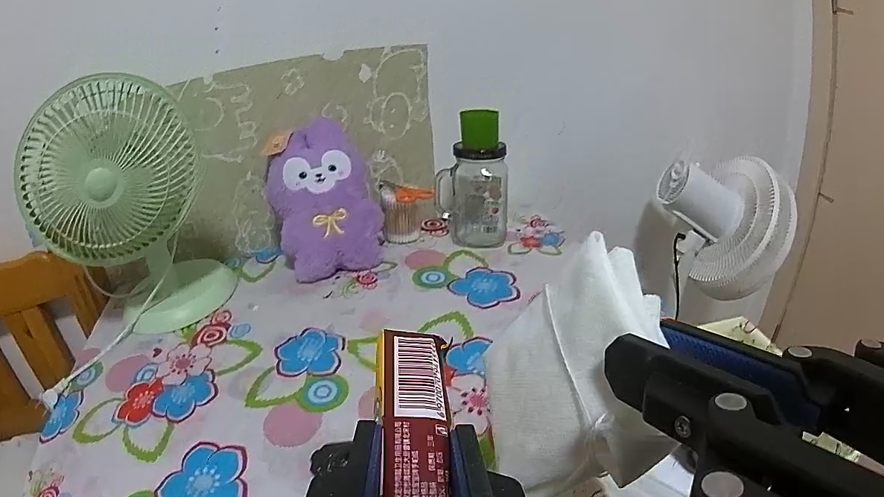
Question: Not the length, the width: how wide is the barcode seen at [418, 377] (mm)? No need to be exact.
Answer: Around 14 mm across.

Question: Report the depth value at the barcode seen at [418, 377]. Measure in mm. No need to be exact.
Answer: The barcode seen at [418, 377] sits about 131 mm away.

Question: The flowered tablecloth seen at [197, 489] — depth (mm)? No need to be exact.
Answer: Depth: 322 mm.

